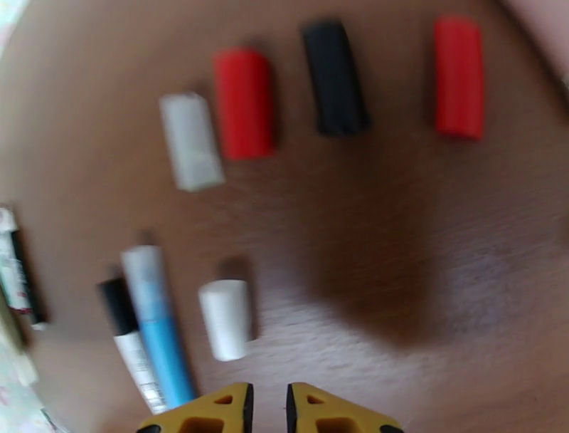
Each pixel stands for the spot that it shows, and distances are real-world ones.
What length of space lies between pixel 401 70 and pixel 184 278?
0.408ft

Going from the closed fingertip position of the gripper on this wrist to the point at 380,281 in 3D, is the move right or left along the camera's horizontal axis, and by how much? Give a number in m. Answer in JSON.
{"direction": "right", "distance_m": 0.034}

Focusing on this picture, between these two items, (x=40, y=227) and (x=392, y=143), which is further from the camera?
(x=40, y=227)

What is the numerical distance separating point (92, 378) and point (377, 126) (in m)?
0.303

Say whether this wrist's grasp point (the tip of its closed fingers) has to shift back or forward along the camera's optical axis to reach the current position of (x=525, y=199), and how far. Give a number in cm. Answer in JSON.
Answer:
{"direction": "back", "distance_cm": 1.7}

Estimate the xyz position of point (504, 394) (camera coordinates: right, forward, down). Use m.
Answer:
(0.103, 0.088, 0.070)

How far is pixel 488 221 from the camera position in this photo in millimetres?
81

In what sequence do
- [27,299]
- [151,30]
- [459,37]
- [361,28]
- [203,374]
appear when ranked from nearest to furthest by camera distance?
[459,37], [361,28], [151,30], [203,374], [27,299]

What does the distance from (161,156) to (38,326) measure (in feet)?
0.896

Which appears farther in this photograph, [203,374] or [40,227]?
[40,227]

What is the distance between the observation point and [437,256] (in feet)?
0.298

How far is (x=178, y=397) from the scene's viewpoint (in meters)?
0.145

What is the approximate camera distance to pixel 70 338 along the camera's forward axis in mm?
221

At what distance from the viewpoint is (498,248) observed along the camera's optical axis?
81 mm

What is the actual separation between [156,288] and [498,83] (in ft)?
0.547

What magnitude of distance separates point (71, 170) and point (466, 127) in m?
0.208

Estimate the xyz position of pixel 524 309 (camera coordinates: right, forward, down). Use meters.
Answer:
(0.094, 0.080, 0.027)

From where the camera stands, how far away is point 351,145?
3.67 inches

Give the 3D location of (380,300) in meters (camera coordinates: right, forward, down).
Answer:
(0.037, 0.102, 0.022)

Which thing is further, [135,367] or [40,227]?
[40,227]

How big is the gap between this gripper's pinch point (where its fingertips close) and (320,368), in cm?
3.4

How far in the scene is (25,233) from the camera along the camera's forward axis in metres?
0.217

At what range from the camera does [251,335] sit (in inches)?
5.05

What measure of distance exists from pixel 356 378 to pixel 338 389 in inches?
0.44

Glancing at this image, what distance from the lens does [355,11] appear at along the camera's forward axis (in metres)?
0.078

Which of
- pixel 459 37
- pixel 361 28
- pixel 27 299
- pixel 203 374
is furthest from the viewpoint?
pixel 27 299

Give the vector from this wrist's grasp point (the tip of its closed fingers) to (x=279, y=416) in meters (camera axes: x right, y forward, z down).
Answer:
(-0.001, 0.047, 0.044)
